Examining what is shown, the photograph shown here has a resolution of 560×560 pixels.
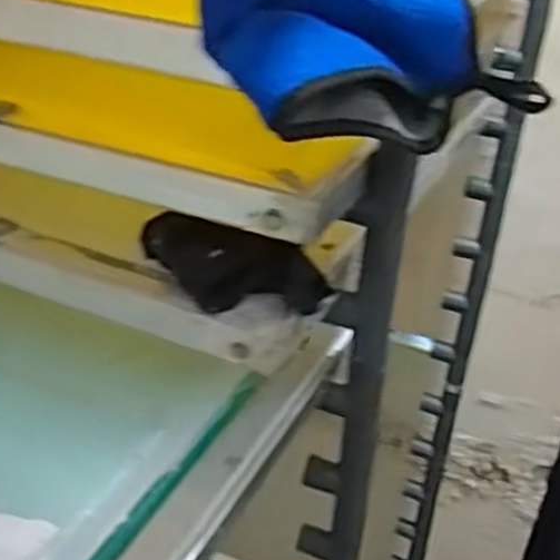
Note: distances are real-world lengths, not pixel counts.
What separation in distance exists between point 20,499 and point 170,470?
0.556ft

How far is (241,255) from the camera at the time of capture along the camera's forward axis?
464mm

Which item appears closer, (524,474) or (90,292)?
(90,292)

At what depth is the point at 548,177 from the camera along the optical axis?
3.503 ft

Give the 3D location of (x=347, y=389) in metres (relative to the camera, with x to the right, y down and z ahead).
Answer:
(0.051, 0.082, 0.594)

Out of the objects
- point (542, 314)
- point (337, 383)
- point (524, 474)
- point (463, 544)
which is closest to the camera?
point (337, 383)

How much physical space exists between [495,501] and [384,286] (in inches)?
35.78

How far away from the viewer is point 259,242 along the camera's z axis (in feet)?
1.536

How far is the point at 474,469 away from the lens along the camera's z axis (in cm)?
129.9

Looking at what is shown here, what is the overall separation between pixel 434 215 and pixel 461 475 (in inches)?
19.75

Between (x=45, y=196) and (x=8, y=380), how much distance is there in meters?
0.155

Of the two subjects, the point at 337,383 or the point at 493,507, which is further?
the point at 493,507

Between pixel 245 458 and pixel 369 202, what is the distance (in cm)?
18.0

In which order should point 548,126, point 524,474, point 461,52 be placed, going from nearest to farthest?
point 461,52 < point 548,126 < point 524,474

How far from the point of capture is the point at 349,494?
64.0cm

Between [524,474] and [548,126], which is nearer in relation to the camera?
[548,126]

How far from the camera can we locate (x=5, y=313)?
2.046ft

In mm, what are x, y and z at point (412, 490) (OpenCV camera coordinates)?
(198, 314, 1185)

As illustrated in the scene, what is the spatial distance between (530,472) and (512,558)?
0.655 feet

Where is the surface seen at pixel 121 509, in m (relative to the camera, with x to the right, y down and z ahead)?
(-0.096, 0.140, 0.479)

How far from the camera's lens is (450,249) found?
1.056m

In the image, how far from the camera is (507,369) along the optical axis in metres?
1.204

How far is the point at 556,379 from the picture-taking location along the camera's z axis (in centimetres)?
118.2
